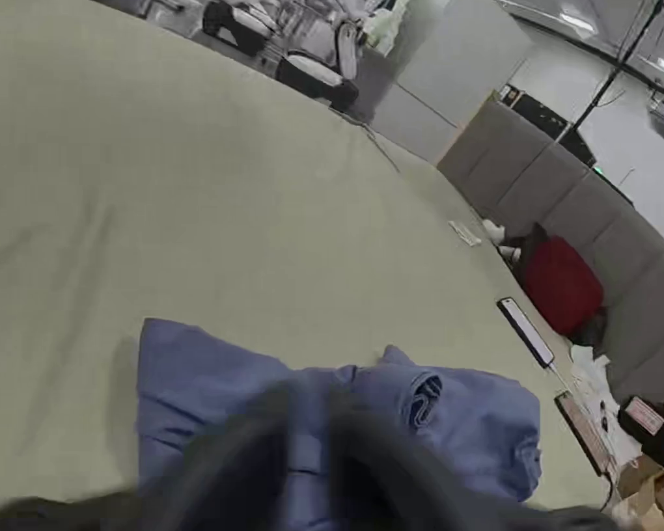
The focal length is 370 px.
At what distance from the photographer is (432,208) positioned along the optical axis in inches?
34.22

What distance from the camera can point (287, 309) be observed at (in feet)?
1.072

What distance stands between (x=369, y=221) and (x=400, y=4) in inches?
145.53

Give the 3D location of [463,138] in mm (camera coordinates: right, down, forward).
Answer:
(483, -448, 1237)

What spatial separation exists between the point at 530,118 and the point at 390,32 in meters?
2.062

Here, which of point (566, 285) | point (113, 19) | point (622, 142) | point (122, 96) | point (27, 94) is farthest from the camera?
point (622, 142)

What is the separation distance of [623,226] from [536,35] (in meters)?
8.130

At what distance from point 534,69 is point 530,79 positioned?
0.932 ft

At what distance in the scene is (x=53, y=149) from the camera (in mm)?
268

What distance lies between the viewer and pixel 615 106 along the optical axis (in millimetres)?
4800

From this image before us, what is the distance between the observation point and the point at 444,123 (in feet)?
10.937

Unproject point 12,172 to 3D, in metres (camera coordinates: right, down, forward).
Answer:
(-0.263, -0.070, 0.223)

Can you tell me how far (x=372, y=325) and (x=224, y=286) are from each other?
164mm

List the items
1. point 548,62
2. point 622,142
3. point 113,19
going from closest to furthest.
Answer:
point 113,19 → point 622,142 → point 548,62

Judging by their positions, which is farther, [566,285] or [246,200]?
[566,285]

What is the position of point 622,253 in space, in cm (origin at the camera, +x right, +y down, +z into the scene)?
(74.4, -1.0, 76.6)

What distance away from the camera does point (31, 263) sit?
19.5 cm

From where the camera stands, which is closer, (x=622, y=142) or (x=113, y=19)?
(x=113, y=19)

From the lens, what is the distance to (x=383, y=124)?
3266mm

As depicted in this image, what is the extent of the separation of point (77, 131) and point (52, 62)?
184mm

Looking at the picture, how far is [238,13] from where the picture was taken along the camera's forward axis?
2.882 metres

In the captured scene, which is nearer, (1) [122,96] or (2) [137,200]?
(2) [137,200]

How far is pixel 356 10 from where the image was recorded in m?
2.429
